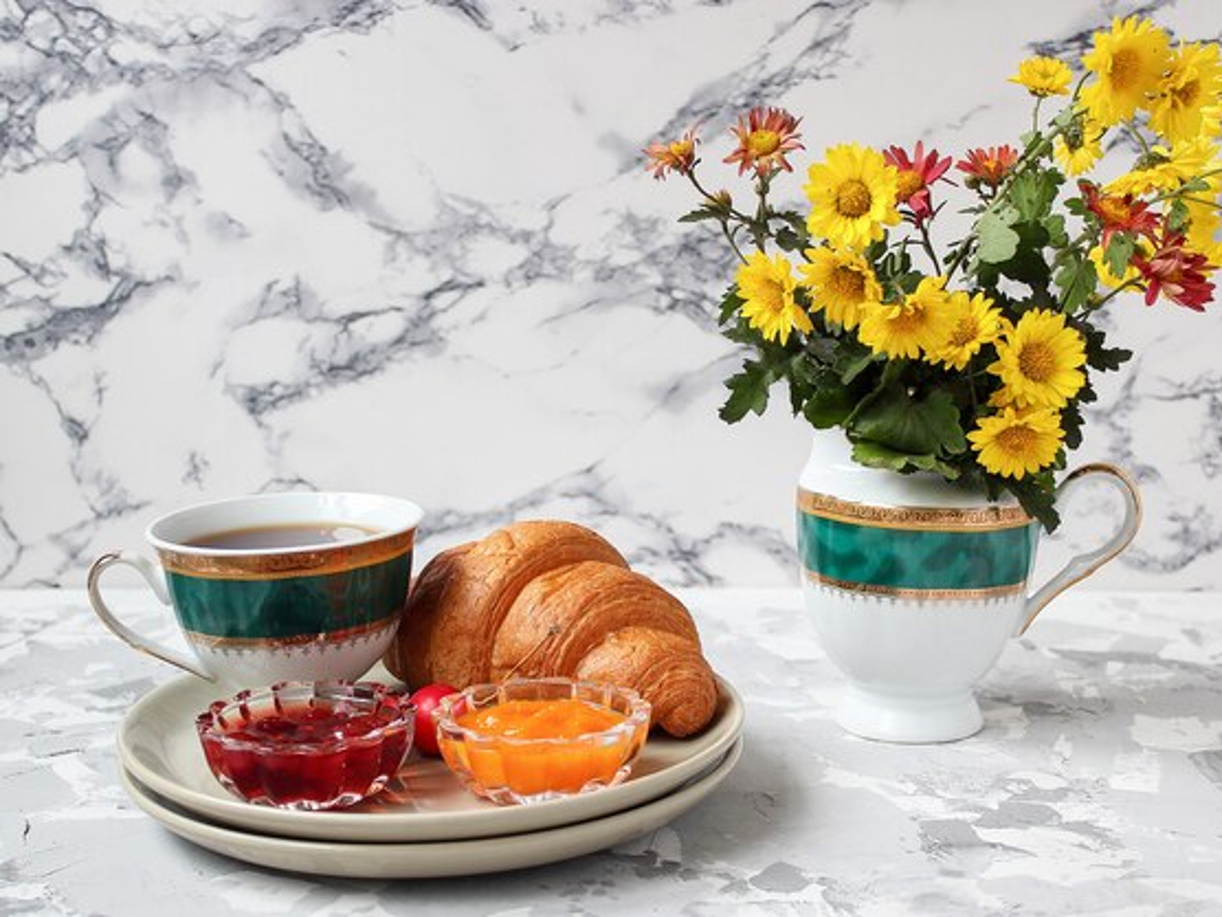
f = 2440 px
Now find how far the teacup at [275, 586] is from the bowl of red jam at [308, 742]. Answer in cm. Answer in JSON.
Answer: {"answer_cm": 7.6}
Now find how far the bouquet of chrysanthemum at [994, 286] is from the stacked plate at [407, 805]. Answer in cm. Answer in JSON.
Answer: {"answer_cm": 27.8}
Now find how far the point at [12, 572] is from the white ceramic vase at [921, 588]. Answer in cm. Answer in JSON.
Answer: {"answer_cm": 50.2}
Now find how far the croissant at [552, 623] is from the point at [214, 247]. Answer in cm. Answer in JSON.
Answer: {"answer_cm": 36.0}
